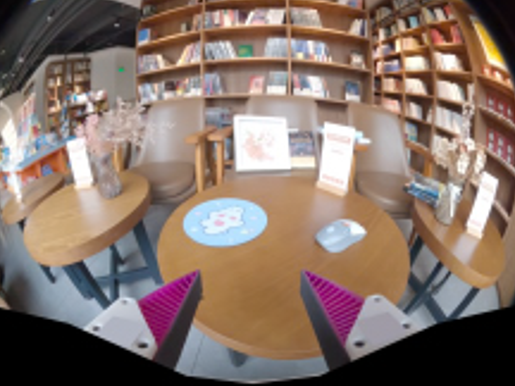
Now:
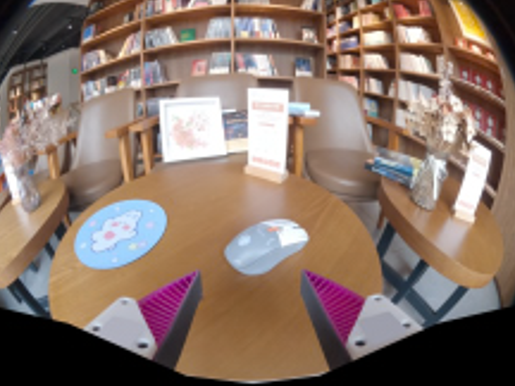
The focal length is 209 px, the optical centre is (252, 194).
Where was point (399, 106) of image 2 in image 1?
[435, 132]
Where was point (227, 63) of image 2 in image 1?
[284, 82]
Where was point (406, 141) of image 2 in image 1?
[438, 169]
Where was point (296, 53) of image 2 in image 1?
[346, 77]
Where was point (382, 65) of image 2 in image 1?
[422, 91]
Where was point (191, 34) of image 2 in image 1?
[249, 50]
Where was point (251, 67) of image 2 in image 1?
[306, 88]
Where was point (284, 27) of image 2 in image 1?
[335, 50]
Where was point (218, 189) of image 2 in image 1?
[298, 197]
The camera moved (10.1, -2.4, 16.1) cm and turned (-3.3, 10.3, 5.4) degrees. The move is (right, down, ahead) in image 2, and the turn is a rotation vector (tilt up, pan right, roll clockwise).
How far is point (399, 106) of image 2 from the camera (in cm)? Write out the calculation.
Match in image 1: (435, 132)
Lens distortion: too large to triangulate
Depth by eye ≈ 184.0 cm
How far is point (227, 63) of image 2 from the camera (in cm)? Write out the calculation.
Match in image 1: (284, 82)
Lens distortion: too large to triangulate
Depth by eye ≈ 160.2 cm
